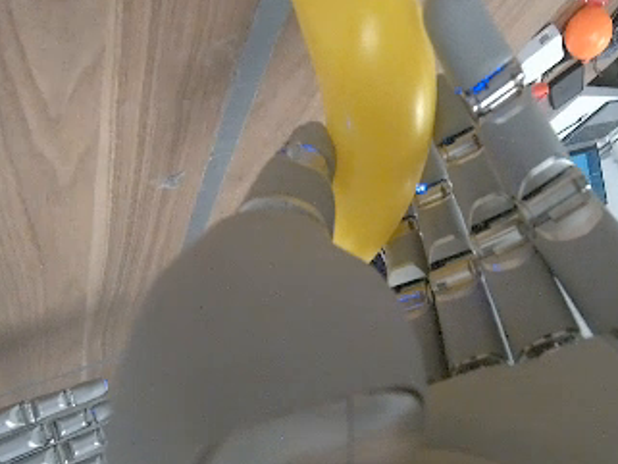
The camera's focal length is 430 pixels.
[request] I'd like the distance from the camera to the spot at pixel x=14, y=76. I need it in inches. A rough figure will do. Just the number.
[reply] 9
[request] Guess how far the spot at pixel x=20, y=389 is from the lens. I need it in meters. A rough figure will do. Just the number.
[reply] 0.61
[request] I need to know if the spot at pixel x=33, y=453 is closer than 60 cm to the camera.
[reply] Yes.
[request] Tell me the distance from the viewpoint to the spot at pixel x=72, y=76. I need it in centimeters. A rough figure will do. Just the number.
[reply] 24
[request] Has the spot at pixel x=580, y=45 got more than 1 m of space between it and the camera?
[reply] No.
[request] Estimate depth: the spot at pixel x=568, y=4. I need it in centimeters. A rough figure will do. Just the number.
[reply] 68
